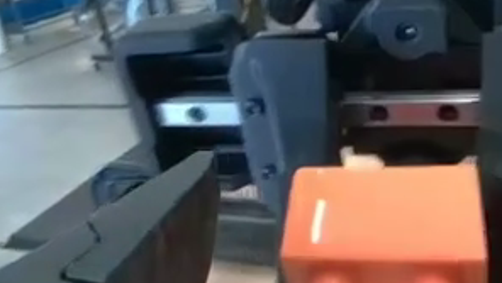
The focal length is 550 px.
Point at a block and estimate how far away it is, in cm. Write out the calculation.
Location: (384, 261)
Opposite edges: (282, 271), (485, 271)
Apparent span = 485 - 282 = 203 px
Actual span ≈ 3.2 cm
Depth = focal length * actual span / apparent span = 550 * 3.2 / 203 = 8.7 cm
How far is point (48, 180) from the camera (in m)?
2.756
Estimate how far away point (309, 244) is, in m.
0.088
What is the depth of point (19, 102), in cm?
413.1
